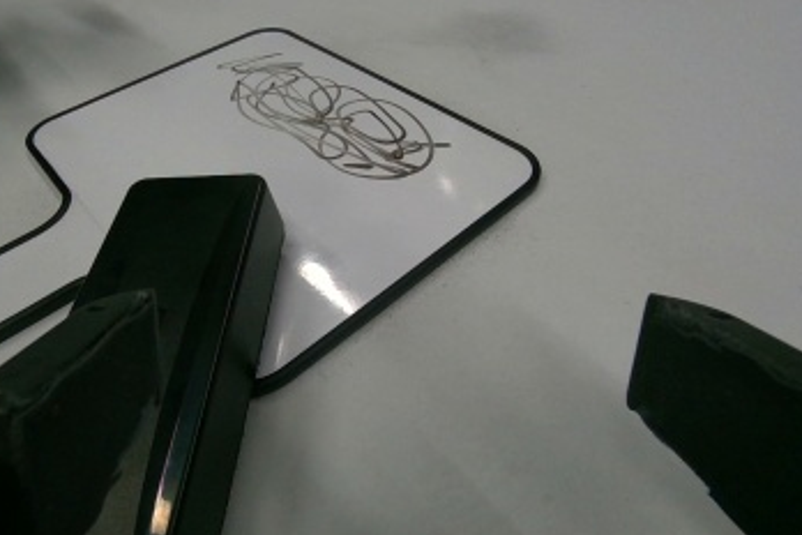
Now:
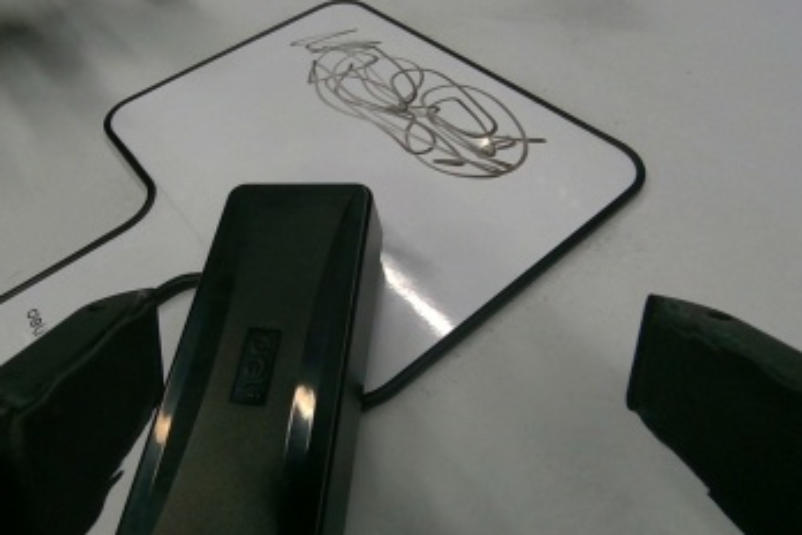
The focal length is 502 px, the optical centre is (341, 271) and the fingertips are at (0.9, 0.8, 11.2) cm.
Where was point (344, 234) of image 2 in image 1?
[235, 218]
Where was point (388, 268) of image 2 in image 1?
[292, 260]
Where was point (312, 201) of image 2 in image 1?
[206, 191]
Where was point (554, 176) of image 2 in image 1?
[456, 175]
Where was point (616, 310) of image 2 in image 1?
[511, 293]
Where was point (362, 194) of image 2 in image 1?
[256, 184]
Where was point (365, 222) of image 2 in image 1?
[256, 207]
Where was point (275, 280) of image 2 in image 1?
[164, 262]
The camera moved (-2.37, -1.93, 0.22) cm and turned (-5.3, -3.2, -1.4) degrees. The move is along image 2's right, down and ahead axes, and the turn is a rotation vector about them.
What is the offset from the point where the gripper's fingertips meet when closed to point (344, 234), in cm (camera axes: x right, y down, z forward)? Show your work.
Match in image 1: (235, 218)
Lens distortion: small
Corrected for the turn = (235, 218) rotated by (5.3, 3.2, 1.4) degrees = (265, 169)
Shift in x = 265 - 344 = -79 px
Pixels from centre = 265 - 341 = -76 px
Depth = (focal length * move right - pixels from centre * move ahead) / shift = (502 * (-2.37) - (-76) * 0.22) / (-79) = (-1189.74 - (-16.72)) / (-79) = -1173.02 / (-79) = 14.8 cm
Right of the camera = (x - centre x) * depth / focal length = (344 - 341) * 14.8 / 502 = 0.1 cm
Down from the camera = (y - centre y) * depth / focal length = (234 - 271) * 14.8 / 502 = -1.1 cm
Offset = (right, down, depth) - fingertips = (0.1, -1.1, 14.8) - (0.9, 0.8, 11.2) = (-0.8, -1.9, 3.6) cm
Would closing now pinch that exact spot? no
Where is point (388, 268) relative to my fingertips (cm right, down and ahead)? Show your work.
Match in image 1: (292, 260)
Lens distortion: small
Corrected for the turn = (292, 260) rotated by (5.3, 3.2, 1.4) degrees = (321, 213)
Shift in x = 321 - 388 = -67 px
Pixels from centre = 321 - 341 = -20 px
Depth = (focal length * move right - pixels from centre * move ahead) / shift = (502 * (-2.37) - (-20) * 0.22) / (-67) = (-1189.74 - (-4.4)) / (-67) = -1185.34 / (-67) = 17.7 cm
Right of the camera = (x - centre x) * depth / focal length = (388 - 341) * 17.7 / 502 = 1.7 cm
Down from the camera = (y - centre y) * depth / focal length = (268 - 271) * 17.7 / 502 = -0.1 cm
Offset = (right, down, depth) - fingertips = (1.7, -0.1, 17.7) - (0.9, 0.8, 11.2) = (0.8, -0.9, 6.5) cm
Would closing now pinch that exact spot? no
